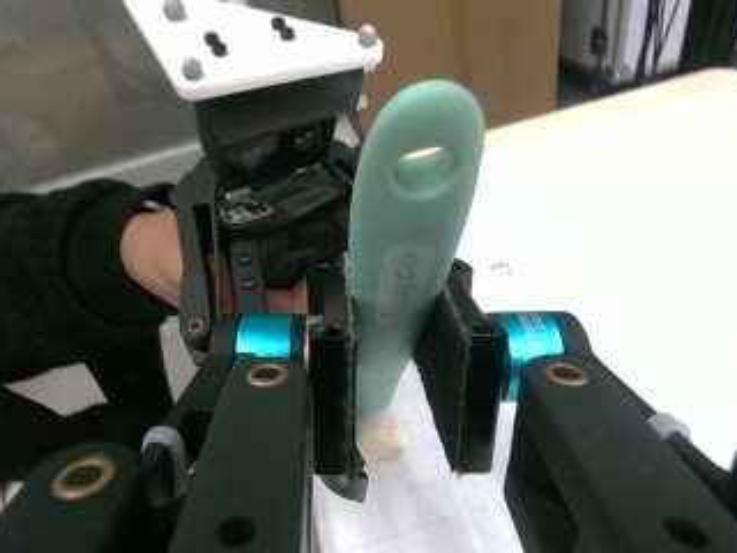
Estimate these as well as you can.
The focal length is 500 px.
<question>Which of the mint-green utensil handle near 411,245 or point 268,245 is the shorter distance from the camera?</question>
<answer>mint-green utensil handle near 411,245</answer>
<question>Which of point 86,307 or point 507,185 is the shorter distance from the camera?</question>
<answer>point 86,307</answer>
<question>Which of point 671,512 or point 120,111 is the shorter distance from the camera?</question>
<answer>point 671,512</answer>
